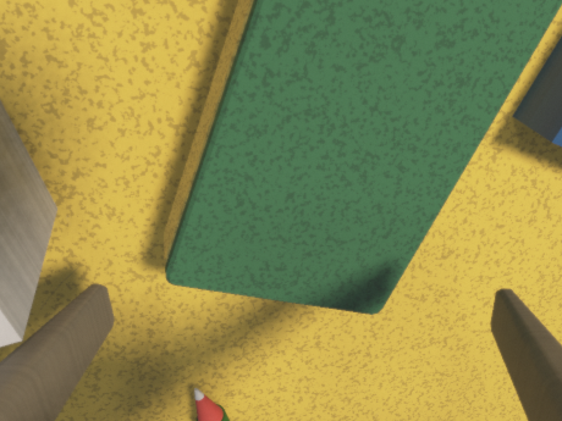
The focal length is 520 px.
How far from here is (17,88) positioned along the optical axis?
5.45 inches

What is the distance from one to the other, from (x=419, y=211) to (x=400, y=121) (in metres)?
0.032

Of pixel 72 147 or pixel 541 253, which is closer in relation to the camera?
pixel 72 147

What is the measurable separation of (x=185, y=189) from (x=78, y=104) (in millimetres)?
35

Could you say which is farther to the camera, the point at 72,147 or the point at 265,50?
the point at 72,147

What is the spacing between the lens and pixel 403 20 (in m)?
0.123

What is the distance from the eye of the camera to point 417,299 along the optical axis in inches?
8.28

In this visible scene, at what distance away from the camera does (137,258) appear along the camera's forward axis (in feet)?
0.564

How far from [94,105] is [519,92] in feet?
0.435

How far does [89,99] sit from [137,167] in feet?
0.075

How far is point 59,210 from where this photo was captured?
0.518 feet

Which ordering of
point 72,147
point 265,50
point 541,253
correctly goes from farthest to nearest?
1. point 541,253
2. point 72,147
3. point 265,50

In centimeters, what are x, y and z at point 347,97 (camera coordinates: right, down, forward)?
(1.7, -2.9, 13.1)

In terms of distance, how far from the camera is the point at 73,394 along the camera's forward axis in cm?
19.7

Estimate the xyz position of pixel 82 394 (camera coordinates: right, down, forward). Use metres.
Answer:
(-0.074, 0.070, 0.198)

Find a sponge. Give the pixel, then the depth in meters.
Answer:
(350, 111), 0.133 meters

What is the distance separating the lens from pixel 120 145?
0.151 meters

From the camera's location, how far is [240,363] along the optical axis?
20.7 centimetres
